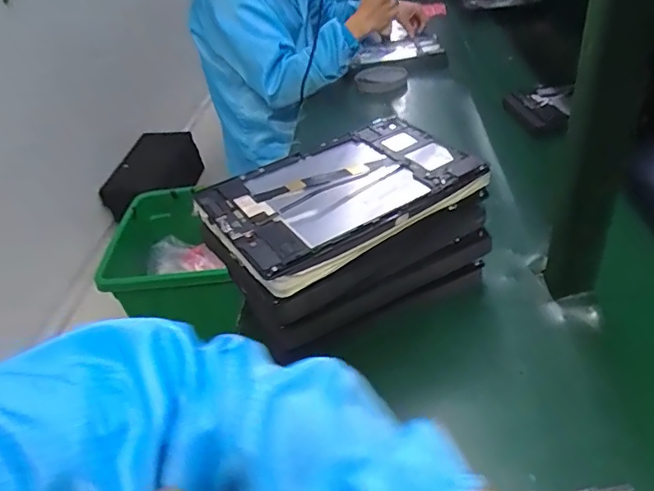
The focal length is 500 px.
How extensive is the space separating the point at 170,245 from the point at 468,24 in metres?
1.117

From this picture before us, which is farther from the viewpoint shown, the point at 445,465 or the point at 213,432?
the point at 213,432

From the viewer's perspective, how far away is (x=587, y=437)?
1.387 feet

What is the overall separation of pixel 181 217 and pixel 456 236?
0.856 m

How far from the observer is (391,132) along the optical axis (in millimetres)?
563

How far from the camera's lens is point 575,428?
17.01 inches

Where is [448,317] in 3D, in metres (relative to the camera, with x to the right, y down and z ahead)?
(0.131, 0.077, 0.532)

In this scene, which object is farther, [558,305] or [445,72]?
[445,72]

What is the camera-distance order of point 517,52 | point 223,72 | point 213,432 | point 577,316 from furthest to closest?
point 517,52
point 223,72
point 577,316
point 213,432

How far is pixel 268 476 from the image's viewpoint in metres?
0.299

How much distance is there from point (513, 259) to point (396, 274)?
19.5 centimetres

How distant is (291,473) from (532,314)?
1.124 feet

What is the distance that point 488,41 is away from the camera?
1603mm

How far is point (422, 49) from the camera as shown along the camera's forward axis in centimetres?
123.3

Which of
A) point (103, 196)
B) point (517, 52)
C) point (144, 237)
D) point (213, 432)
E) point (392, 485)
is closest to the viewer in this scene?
point (392, 485)

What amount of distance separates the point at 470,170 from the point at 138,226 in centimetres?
84.9

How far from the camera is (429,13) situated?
4.967 feet

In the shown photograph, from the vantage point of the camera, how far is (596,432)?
1.389 ft

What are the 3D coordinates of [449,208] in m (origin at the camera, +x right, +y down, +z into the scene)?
(0.118, -0.036, 0.477)

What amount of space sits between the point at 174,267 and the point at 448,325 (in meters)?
0.720

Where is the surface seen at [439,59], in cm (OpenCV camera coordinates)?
(27.8, -45.6, 122.1)

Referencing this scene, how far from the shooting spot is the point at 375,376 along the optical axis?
48.9cm

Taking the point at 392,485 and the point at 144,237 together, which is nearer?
the point at 392,485
